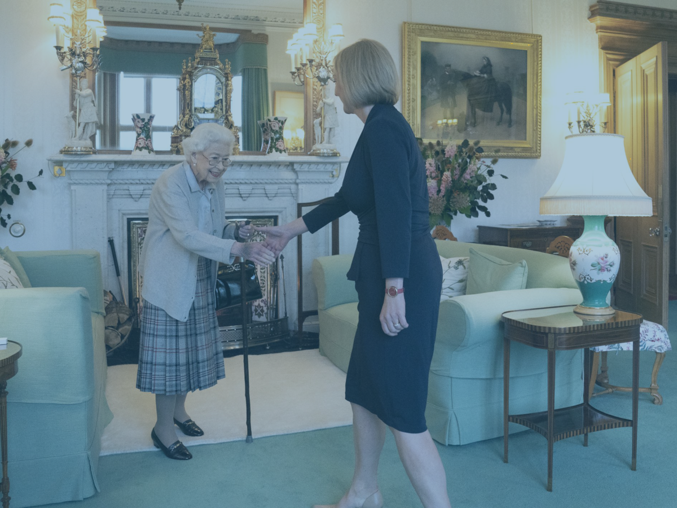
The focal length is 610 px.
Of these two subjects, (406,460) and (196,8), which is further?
(196,8)

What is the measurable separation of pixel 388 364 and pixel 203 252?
0.98 metres

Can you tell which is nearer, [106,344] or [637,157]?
[106,344]

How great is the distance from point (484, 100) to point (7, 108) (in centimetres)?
387

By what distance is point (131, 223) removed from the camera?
15.4 feet

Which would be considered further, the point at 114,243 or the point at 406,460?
the point at 114,243

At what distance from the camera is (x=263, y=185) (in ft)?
16.3

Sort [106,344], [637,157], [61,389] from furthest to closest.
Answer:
[637,157] > [106,344] > [61,389]

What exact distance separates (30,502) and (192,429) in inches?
31.3

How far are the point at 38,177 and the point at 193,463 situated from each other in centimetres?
291

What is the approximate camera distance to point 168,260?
8.27ft

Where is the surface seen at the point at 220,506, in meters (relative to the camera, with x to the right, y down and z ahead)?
(-0.42, 0.91, 2.22)

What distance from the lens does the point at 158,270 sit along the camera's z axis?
2.53m

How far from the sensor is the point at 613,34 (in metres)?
5.79

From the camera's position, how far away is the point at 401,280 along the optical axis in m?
1.72

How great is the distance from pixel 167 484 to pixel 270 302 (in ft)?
8.74

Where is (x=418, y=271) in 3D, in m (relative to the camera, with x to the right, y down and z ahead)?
(0.23, 0.05, 1.79)

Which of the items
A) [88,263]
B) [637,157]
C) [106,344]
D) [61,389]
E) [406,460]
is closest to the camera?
[406,460]

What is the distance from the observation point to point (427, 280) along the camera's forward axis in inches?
70.7

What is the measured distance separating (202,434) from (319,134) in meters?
2.88

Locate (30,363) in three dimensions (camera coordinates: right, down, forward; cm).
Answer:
(-108, 38, 215)

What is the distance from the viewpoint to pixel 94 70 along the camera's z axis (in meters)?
4.58

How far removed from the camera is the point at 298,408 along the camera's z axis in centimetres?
325
